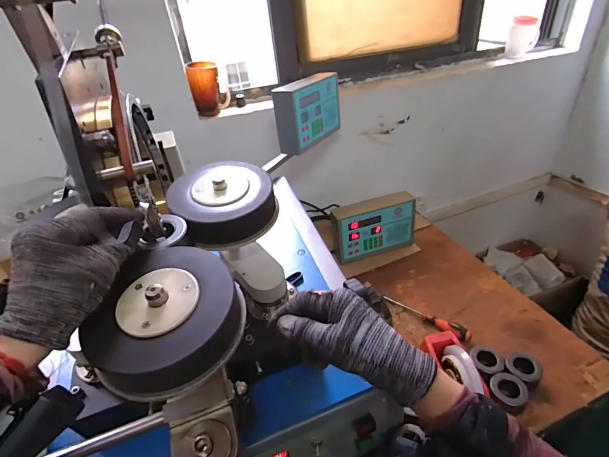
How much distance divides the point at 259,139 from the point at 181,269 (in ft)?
2.18

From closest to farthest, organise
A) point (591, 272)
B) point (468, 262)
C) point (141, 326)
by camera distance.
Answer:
point (141, 326), point (468, 262), point (591, 272)

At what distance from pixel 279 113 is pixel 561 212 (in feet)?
4.21

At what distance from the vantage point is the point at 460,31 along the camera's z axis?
109.2 cm

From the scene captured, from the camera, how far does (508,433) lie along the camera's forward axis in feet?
0.83

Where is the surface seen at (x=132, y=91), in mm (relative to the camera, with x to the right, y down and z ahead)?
(-407, -325, 833)

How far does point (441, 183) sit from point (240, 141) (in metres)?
0.80

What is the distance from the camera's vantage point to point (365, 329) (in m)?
0.29

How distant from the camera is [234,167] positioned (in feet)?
1.57

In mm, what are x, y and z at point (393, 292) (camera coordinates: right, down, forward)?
(223, 160, 857)

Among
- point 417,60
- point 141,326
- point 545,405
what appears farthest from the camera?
point 417,60

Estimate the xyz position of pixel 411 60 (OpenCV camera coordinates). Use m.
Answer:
(0.342, -0.534, 1.085)

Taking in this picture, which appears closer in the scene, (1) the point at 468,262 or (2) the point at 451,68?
(1) the point at 468,262

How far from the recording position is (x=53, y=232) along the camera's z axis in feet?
0.89

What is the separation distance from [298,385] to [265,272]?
168 mm

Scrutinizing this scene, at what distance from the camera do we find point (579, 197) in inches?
51.09

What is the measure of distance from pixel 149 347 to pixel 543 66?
1.43 m

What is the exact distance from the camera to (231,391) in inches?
13.65

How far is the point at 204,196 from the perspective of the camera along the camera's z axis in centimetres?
43.4

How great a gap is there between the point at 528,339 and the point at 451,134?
81.6cm

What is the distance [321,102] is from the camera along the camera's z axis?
0.87 metres

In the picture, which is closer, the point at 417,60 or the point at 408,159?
the point at 417,60
